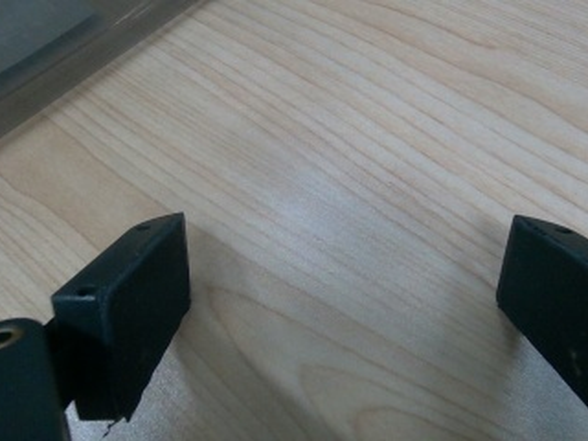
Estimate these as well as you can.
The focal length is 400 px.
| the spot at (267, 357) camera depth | 9.5 centimetres |
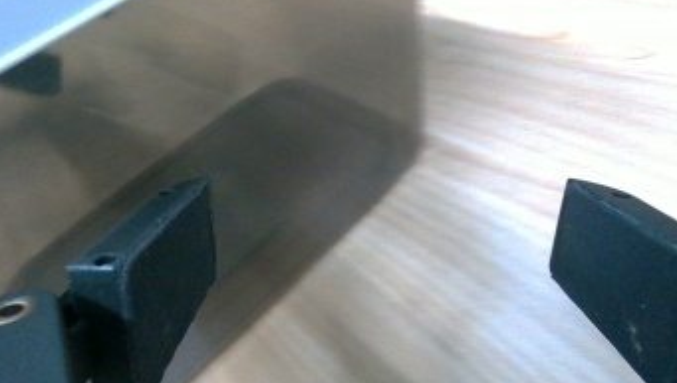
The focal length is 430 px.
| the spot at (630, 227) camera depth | 7.5 centimetres |
